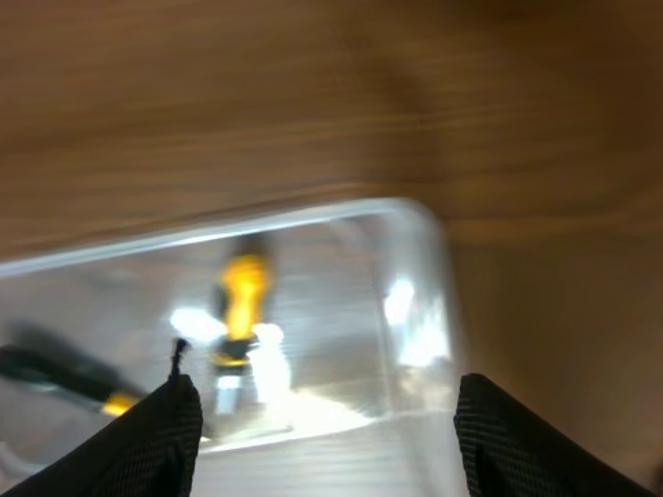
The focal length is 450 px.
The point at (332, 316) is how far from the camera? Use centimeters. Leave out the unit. 29.5
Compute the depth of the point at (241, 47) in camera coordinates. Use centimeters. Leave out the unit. 25.5
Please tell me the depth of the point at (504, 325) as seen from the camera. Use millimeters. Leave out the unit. 302
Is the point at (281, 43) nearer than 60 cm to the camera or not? Yes.
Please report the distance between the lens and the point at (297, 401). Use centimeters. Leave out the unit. 30.8
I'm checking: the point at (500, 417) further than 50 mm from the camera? Yes.
